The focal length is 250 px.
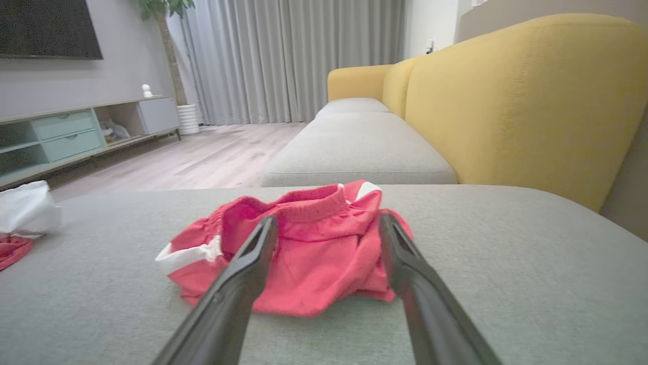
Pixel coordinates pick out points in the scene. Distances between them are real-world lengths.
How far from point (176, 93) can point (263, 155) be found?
1840 millimetres

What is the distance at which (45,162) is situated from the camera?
1601mm

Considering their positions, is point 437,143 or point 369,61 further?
point 369,61

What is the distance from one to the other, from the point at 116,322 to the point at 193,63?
166.44 inches

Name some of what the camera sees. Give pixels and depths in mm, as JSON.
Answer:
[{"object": "shorts", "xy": [319, 263], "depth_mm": 224}]

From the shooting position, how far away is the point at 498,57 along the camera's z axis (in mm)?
548

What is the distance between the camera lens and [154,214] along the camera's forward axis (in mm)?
406

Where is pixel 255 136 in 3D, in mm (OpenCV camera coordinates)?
(-795, -762, 2876)

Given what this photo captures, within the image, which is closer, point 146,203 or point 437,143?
point 146,203

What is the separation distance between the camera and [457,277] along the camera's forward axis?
0.816 ft

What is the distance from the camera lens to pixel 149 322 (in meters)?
0.230

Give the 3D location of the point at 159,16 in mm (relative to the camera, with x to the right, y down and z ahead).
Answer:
(-1835, -2069, 2672)

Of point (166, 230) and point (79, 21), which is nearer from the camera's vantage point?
point (166, 230)

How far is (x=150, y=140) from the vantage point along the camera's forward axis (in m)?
2.935

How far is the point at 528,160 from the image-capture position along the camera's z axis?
0.540 m

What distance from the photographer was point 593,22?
44.2cm

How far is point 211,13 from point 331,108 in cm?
263.6

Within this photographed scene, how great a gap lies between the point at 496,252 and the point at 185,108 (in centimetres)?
354.3
